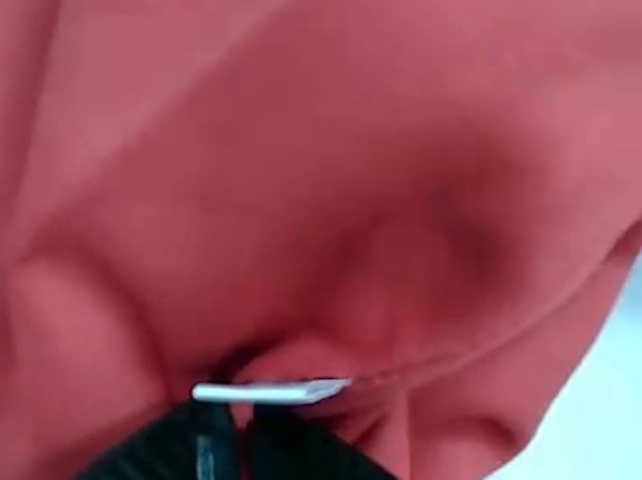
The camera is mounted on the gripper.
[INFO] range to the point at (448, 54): 11.3 centimetres
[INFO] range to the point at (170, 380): 12.6 centimetres
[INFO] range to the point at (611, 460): 13.4 centimetres
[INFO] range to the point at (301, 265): 12.1 centimetres
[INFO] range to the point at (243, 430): 12.2 centimetres
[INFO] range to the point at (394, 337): 12.1 centimetres
